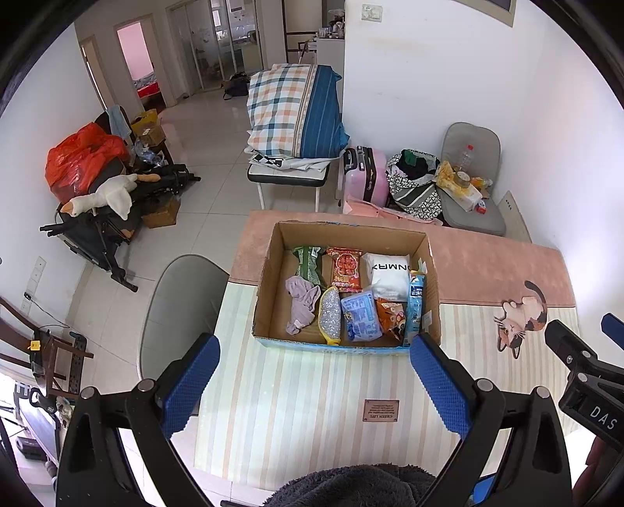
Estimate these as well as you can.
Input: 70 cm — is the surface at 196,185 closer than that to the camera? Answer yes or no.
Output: No.
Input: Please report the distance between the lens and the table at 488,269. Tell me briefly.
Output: The table at 488,269 sits 55.0 cm from the camera.
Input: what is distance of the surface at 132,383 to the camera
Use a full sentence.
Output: In this image, the depth of the surface at 132,383 is roughly 103.9 cm.
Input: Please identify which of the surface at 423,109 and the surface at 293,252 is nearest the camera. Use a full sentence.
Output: Out of the surface at 423,109 and the surface at 293,252, closest to the camera is the surface at 293,252.
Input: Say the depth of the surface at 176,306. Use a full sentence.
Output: As far as I can tell, the surface at 176,306 is 44.2 cm from the camera.
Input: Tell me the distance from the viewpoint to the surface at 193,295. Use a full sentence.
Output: Relative to the camera, the surface at 193,295 sits at a depth of 49.5 cm.
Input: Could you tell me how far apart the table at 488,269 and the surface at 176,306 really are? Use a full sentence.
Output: The distance of the table at 488,269 from the surface at 176,306 is about 79.6 cm.
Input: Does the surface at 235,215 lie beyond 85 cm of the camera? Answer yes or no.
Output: Yes.
